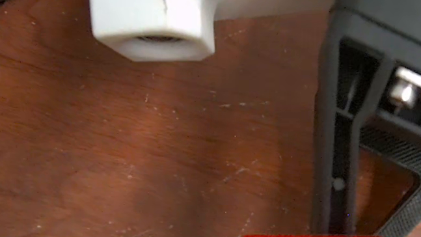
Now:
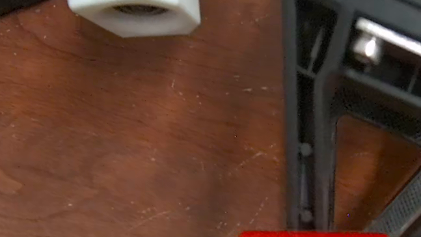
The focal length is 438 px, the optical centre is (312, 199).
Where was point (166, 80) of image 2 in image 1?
[138, 94]
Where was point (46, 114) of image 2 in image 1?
[3, 129]
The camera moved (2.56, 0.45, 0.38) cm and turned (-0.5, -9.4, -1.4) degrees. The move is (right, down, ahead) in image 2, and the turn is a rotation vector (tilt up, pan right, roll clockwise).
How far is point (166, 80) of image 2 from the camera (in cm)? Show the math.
Same point in image 1: (138, 94)
Lens distortion: small, but non-square pixels can throw off triangulation
Depth by eye ≈ 21.7 cm
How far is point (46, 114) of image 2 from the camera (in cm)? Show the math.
Same point in image 1: (3, 129)
Lens distortion: small, but non-square pixels can throw off triangulation
Depth by eye ≈ 21.6 cm
